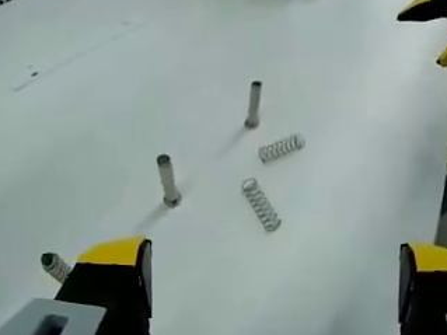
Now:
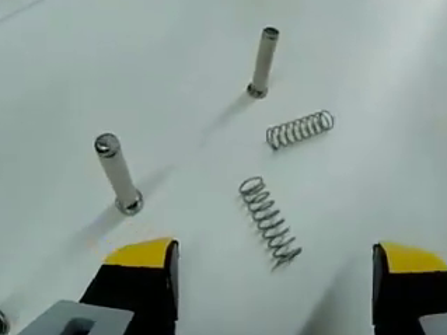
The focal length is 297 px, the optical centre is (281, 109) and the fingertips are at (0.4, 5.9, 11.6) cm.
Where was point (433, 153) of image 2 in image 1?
[385, 161]
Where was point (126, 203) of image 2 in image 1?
[171, 199]
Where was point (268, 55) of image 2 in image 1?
[256, 100]
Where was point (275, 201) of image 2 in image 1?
[265, 194]
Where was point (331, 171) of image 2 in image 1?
[304, 175]
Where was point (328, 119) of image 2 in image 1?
[301, 140]
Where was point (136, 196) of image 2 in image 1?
[177, 195]
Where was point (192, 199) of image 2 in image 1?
[212, 195]
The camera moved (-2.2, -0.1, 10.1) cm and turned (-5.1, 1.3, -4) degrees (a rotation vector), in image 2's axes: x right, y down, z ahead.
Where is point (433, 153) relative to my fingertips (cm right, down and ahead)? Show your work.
In image 1: (385, 161)
Lens distortion: too large to triangulate
Depth by eye ~ 23.6 cm
Right of the camera ~ 13.4 cm
Down from the camera ~ 3.9 cm
Offset = (right, down, depth) - fingertips = (13.4, 3.9, 23.6) - (0.4, 5.9, 11.6) = (13.0, -2.0, 12.0) cm
Would closing now pinch that exact spot? no
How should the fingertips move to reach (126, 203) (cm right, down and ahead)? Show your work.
In image 1: (171, 199)
Lens distortion: significant, but it mostly cancels in the depth
Corrected for the turn = (171, 199) rotated by (5.1, -1.3, 4) degrees = (161, 164)
Parallax in y = 164 - 203 = -39 px
Pixels from centre = 164 - 109 = 55 px
Depth = (focal length * move down - pixels from centre * move ahead) / parallax = (297 * (-0.1) - 55 * 10.1) / (-39) = (-29.7 - 555.5) / (-39) = -585.2 / (-39) = 15.0 cm
Right of the camera ~ -9.0 cm
Down from the camera ~ 5.5 cm
Offset = (right, down, depth) - fingertips = (-9.0, 5.5, 15.0) - (0.4, 5.9, 11.6) = (-9.4, -0.4, 3.4) cm
Would closing now pinch that exact spot? no
